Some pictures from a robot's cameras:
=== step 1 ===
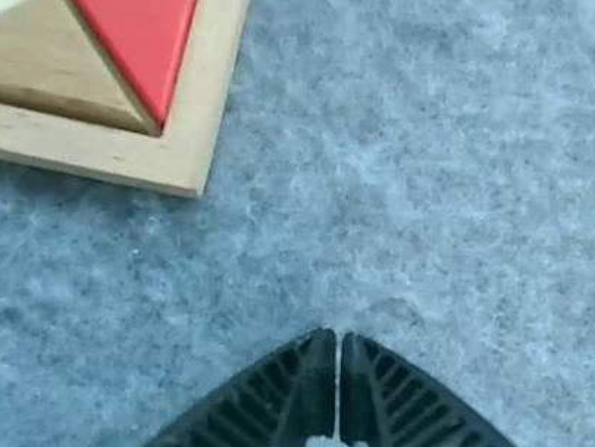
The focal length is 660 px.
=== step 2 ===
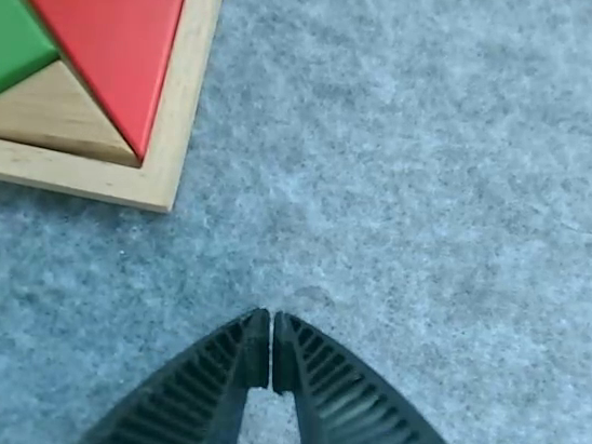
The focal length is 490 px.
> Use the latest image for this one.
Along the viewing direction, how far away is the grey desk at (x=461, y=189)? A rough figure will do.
about 0.16 m
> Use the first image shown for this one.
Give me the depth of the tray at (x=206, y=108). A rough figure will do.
about 0.14 m
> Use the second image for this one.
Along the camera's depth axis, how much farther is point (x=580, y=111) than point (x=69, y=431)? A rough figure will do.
about 0.04 m
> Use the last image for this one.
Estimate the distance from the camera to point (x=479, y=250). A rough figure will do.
about 0.15 m
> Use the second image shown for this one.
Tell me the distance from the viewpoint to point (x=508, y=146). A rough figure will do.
about 0.16 m
